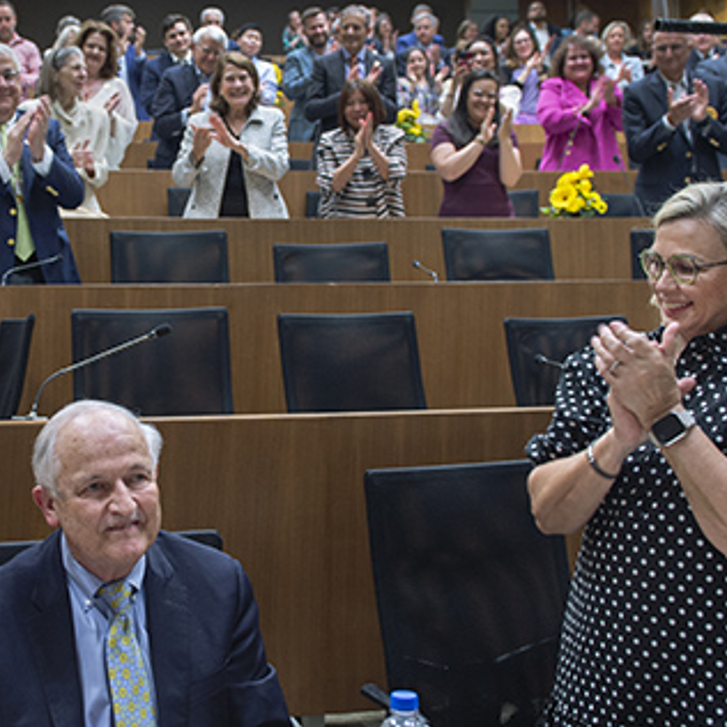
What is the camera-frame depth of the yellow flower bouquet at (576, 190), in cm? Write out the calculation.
Edge pixels: (544, 211), (607, 211)
Actual size across the view ≈ 23.3 cm
Apparent size = 607 - 544 = 63 px
Focal length ≈ 1170 px
Distance from the camera = focal length × actual size / apparent size = 1170 × 23.3 / 63 = 432.7 cm
